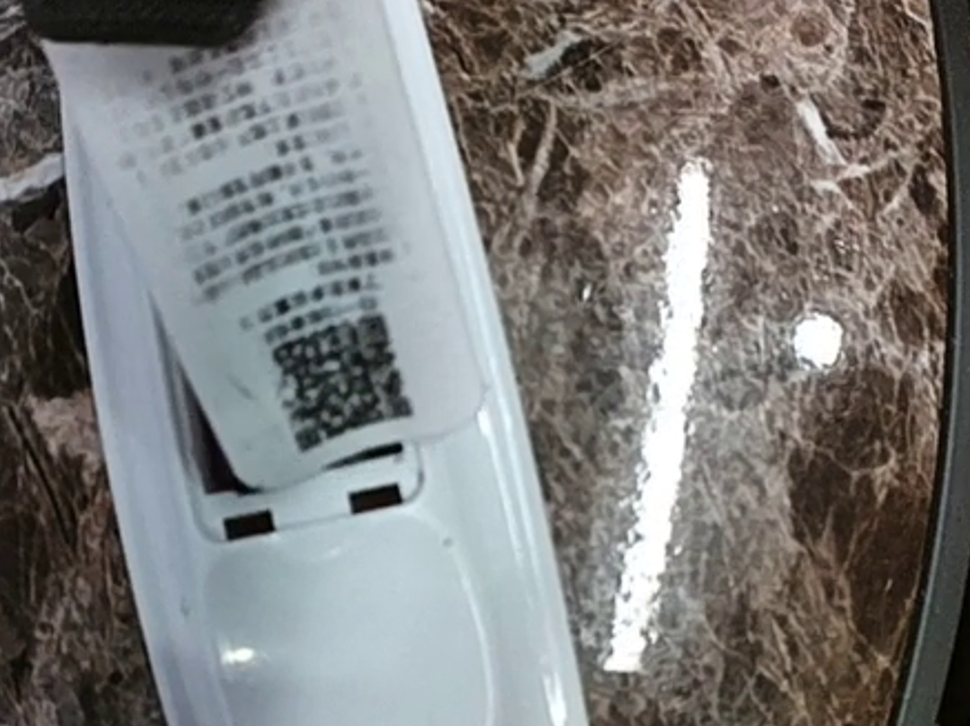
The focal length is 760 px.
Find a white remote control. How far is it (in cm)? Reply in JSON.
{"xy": [369, 669], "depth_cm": 7.6}
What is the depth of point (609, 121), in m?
0.101
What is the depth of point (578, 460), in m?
0.098
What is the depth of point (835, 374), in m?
0.098
